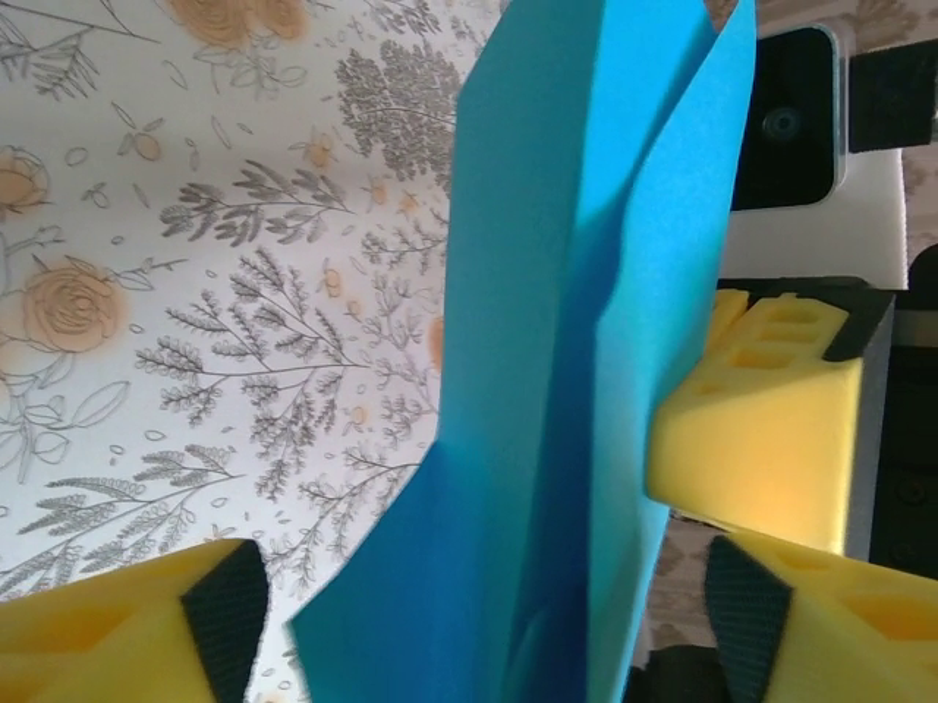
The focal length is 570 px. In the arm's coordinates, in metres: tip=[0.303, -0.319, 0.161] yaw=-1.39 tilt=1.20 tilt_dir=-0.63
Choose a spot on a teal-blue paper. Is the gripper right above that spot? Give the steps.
Teal-blue paper: pixel (554, 555)
Spot straight below the gripper: (485, 561)
Error right in the picture ≈ -0.008 m, ignoring height (the point only appears right of the landing spot because of the viewpoint)
Error up in the picture ≈ 0.001 m
Picture right, in the arm's axes = (cos(yaw), sin(yaw)) = (cos(-1.39), sin(-1.39)) = (0.180, -0.984)
Picture up, in the arm's axes = (-sin(yaw), cos(yaw)) = (0.984, 0.180)
Move = error right × picture right + error up × picture up = -0.008 × (0.180, -0.984) + 0.001 × (0.984, 0.180) = (0.000, 0.008) m
New position = tip + move = (0.303, -0.319) + (0.000, 0.008) = (0.303, -0.311) m
Distance to move = √(0.000² + 0.008²) = 0.008 m
Lined up (within 0.02 m)? 0.008 < 0.02, so yes
